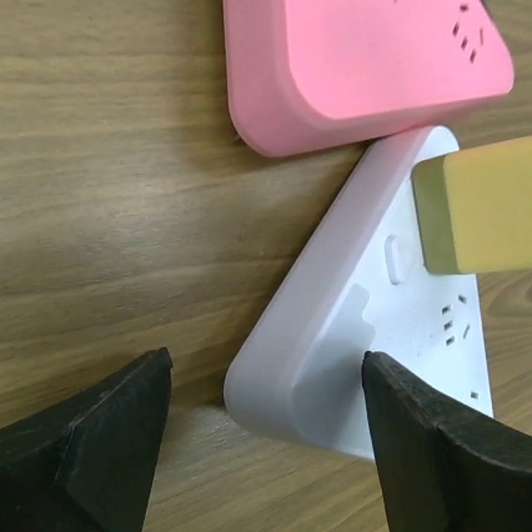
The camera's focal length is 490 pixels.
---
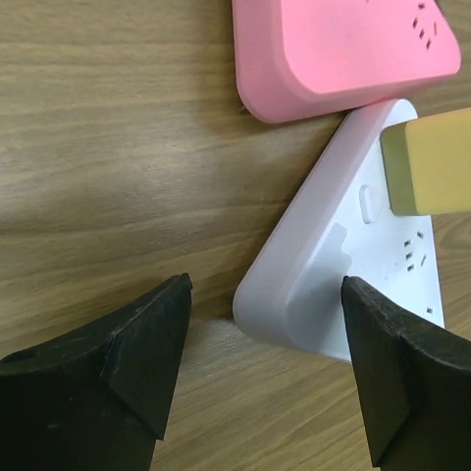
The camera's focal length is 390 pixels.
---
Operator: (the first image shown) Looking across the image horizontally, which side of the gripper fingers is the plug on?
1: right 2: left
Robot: 1: right
